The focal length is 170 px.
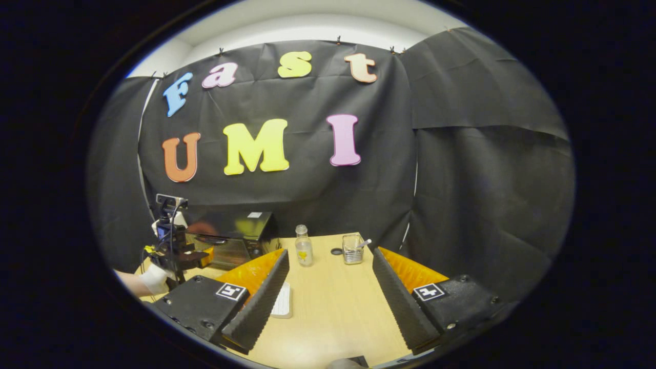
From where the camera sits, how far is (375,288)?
0.422 m

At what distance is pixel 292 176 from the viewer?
81.5 centimetres

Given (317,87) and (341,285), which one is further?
(317,87)

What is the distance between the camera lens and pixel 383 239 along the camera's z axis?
97.7 centimetres

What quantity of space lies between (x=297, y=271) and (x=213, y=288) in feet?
1.832

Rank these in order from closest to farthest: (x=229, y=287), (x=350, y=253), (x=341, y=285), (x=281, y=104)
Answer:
1. (x=229, y=287)
2. (x=341, y=285)
3. (x=350, y=253)
4. (x=281, y=104)

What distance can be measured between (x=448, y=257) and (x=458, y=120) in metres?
0.757

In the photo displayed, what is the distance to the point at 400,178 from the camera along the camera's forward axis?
0.897 metres

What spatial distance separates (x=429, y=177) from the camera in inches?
31.14

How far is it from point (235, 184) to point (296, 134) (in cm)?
44.5

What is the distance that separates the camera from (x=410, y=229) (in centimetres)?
96.1

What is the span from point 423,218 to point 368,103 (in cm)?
80.9

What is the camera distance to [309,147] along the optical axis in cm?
79.9

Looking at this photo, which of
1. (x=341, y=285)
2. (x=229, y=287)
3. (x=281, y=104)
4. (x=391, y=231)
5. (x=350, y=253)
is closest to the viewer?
(x=229, y=287)

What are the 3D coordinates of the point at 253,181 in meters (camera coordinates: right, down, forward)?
(-0.395, -0.045, 0.793)

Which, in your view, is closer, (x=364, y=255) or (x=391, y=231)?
(x=364, y=255)

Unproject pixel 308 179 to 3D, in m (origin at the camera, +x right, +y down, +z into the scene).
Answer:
(-0.106, -0.052, 0.826)

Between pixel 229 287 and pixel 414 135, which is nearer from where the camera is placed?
pixel 229 287

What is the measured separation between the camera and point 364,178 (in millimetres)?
868

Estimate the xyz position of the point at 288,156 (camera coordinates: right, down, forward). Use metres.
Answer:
(-0.204, -0.184, 0.796)

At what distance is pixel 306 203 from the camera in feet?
2.784

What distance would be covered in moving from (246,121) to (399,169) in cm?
90.0

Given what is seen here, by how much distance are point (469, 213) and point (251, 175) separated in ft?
3.526
